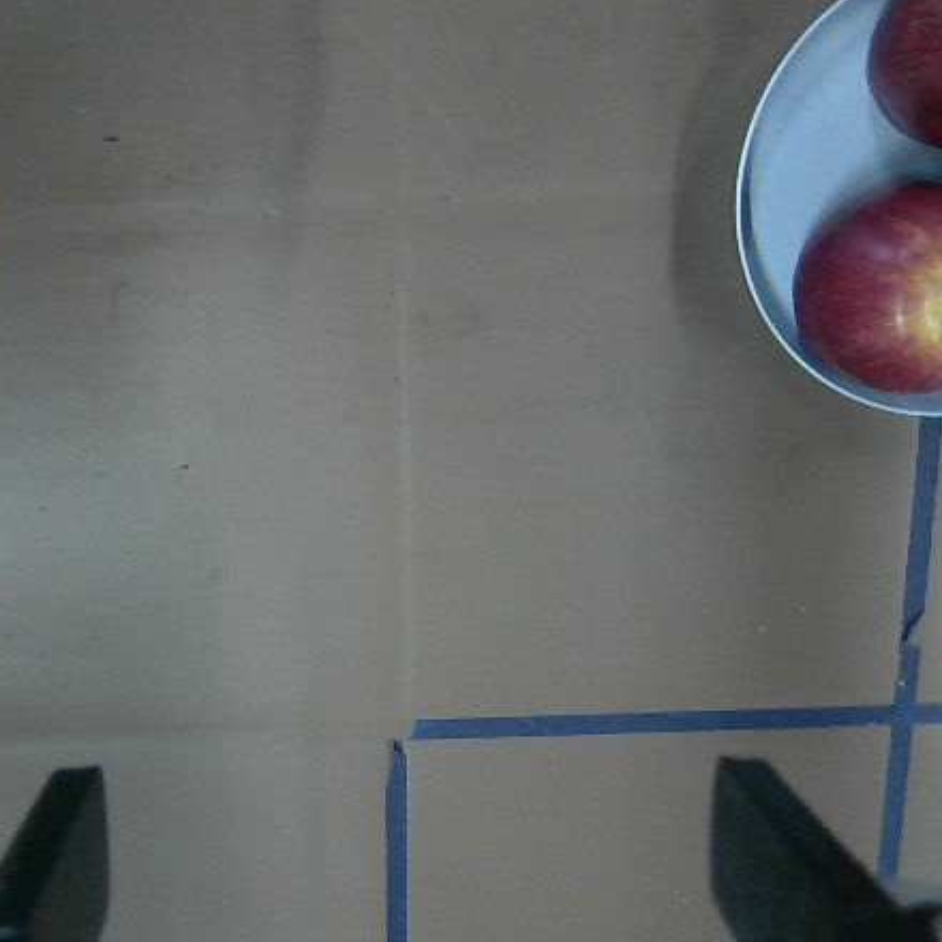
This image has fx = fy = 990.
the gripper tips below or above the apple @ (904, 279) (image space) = below
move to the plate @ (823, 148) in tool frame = right 189 millimetres / up 150 millimetres / forward 258 millimetres
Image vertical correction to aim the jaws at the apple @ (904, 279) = up
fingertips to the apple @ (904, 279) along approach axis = 204 millimetres
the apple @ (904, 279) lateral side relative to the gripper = right
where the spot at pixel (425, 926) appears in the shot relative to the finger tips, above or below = below
